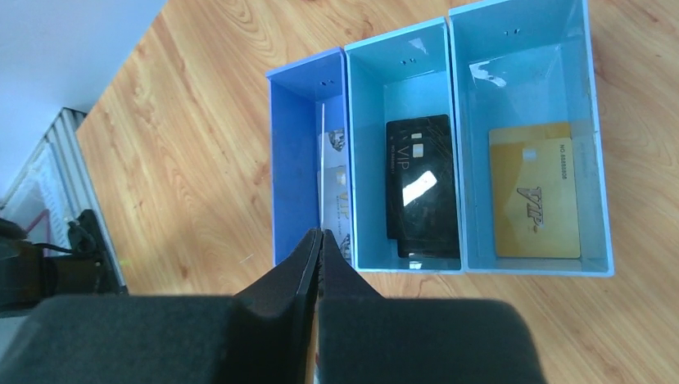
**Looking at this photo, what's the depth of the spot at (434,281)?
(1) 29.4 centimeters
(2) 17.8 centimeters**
1

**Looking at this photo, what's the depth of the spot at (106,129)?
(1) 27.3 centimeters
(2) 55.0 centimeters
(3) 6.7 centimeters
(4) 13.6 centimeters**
2

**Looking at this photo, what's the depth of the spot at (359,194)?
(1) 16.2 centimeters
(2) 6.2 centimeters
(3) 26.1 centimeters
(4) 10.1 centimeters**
3

